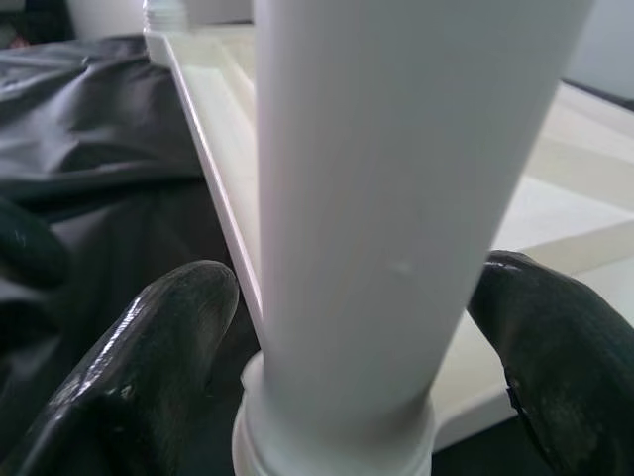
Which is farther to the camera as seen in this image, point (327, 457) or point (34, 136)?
point (34, 136)

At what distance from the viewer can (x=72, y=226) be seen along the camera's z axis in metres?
0.24

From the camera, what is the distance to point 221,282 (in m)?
0.09

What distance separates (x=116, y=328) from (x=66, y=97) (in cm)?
40.6

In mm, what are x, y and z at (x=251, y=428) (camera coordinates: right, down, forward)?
(-14, 43, 87)

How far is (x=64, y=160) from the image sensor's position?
0.956ft

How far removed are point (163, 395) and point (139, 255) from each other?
0.19 m

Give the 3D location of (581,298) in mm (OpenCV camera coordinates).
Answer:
(46, 11, 69)

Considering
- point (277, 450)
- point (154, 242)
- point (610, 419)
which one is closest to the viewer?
point (610, 419)

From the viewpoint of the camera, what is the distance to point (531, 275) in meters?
0.08

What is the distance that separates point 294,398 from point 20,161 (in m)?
0.31

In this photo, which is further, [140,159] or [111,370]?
[140,159]

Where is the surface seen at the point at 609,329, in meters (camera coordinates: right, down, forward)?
(0.046, 0.015, 0.063)

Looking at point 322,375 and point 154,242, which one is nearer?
point 322,375

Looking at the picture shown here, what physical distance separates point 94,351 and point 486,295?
74 mm

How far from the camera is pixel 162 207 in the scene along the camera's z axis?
272mm

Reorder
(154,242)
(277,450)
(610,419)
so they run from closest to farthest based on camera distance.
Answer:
(610,419)
(277,450)
(154,242)

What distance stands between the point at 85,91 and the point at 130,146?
0.14 metres

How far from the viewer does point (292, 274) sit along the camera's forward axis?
0.201 ft

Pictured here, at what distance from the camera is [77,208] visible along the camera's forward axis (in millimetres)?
260

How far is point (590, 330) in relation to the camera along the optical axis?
0.06 metres

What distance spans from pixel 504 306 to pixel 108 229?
0.780 feet

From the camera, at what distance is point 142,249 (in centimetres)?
24.0
